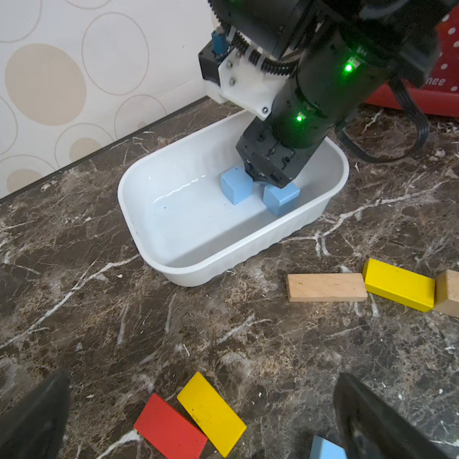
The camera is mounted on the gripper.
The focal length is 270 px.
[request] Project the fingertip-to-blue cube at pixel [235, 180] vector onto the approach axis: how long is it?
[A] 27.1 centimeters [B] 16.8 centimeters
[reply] A
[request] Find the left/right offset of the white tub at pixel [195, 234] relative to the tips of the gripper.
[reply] Left: 0.9 centimeters
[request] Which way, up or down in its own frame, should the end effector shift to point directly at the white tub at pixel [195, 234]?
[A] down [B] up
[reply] A
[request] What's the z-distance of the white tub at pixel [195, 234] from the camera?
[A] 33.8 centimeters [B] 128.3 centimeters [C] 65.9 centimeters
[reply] A
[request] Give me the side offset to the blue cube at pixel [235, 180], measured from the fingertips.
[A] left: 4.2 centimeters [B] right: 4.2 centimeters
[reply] B
